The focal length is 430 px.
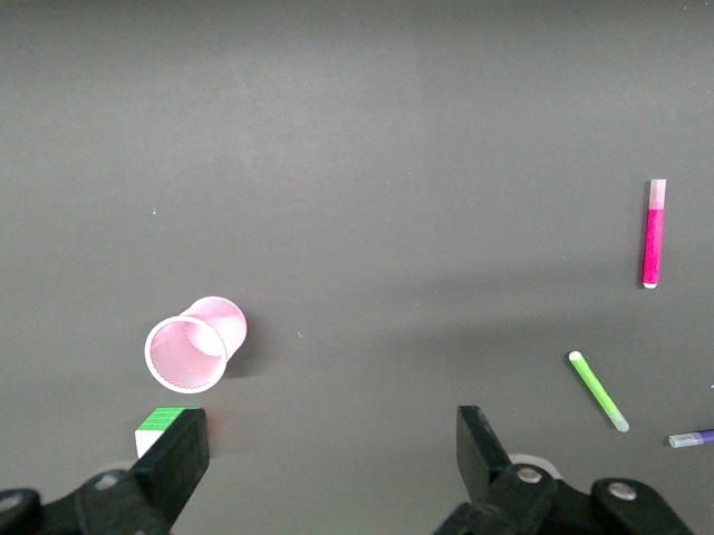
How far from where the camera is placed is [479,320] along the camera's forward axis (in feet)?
1.82

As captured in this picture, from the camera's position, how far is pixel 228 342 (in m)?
0.50

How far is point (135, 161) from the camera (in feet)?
1.73

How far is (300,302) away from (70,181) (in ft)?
1.06

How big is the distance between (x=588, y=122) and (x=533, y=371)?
0.32m

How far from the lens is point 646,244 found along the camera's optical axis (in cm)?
52.5

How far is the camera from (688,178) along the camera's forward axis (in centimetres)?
51.0

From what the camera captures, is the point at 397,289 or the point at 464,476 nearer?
the point at 464,476

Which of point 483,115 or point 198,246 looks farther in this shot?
point 198,246

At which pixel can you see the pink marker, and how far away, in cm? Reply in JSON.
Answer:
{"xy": [654, 233], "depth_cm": 51.6}

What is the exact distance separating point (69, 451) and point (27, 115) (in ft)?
1.50

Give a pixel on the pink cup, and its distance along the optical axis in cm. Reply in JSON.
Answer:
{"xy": [195, 346], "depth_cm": 55.8}

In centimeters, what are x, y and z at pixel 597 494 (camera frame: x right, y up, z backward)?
(5.4, -5.0, -9.7)

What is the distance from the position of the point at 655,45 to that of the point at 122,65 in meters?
0.61

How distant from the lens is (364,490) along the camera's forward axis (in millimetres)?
612

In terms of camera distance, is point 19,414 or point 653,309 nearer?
point 653,309

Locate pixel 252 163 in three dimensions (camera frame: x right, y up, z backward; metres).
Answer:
(-0.130, 0.132, -0.523)

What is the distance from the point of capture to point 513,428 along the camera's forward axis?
1.916 feet

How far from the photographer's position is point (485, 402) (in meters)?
0.58
